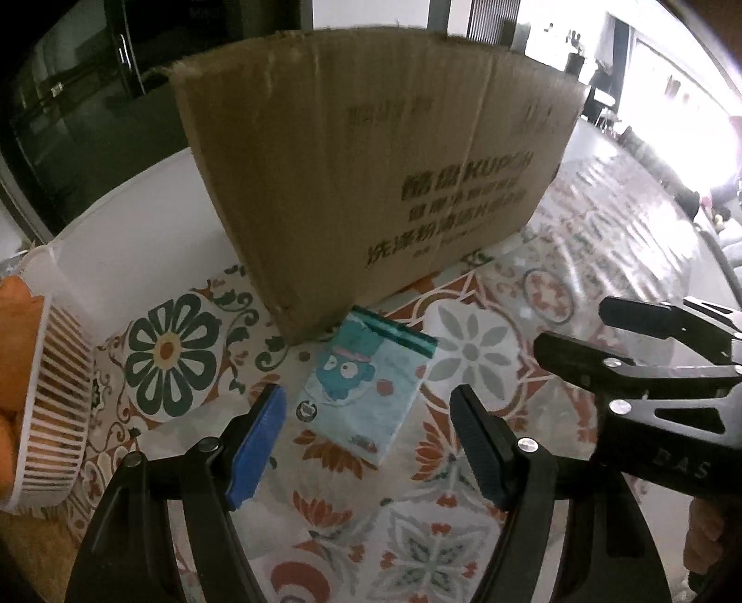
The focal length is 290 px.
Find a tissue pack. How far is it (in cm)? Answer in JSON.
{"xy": [366, 389], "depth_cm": 13.3}
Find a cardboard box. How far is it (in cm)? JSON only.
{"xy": [371, 176], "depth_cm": 9.3}
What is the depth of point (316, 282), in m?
0.127
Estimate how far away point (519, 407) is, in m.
0.156
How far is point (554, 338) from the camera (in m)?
0.108
